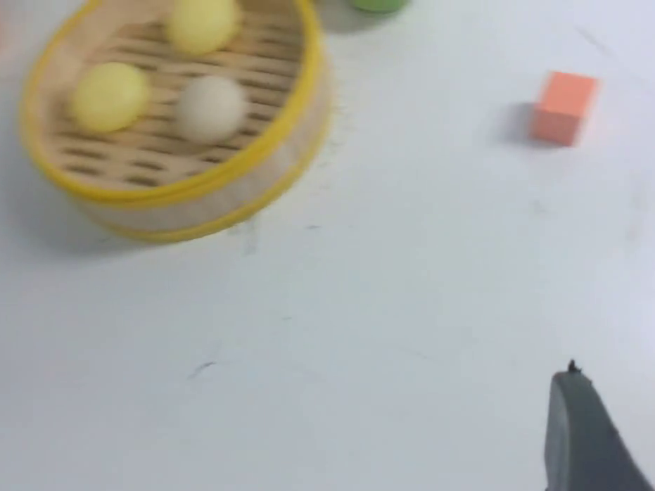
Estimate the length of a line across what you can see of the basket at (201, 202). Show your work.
Physical size ≈ 22.8 cm
Edge pixels: (18, 120), (328, 120)
Apparent size = 328 - 18 = 310 px
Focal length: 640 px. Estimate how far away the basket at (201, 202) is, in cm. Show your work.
Depth = focal length · physical size / apparent size = 640 · 22.8 / 310 = 47.1 cm
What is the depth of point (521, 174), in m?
0.459
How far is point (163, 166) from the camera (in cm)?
47.4
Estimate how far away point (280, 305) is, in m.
0.452
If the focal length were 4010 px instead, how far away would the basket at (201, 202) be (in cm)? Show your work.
Depth = focal length · physical size / apparent size = 4010 · 22.8 / 310 = 294.9 cm
